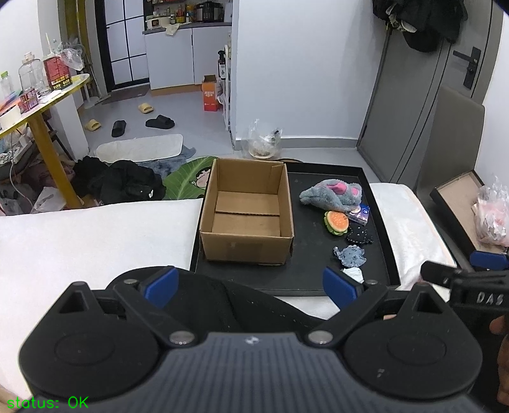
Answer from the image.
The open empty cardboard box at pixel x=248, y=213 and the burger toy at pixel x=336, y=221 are 189 millimeters apart.
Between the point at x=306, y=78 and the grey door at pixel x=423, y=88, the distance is 671 millimeters.
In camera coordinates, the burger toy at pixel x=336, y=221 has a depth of 474 millimeters.
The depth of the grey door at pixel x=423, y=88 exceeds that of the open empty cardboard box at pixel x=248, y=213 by 341 millimeters.
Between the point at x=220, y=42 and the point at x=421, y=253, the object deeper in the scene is the point at x=220, y=42.
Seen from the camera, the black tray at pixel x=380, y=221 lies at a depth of 487 millimeters.
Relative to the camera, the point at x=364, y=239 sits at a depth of 470 millimeters.
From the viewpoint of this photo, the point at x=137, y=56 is 2122 millimeters away.
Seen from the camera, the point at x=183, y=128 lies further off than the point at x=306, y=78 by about 454 millimeters.
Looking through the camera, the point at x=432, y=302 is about 69 millimeters away.
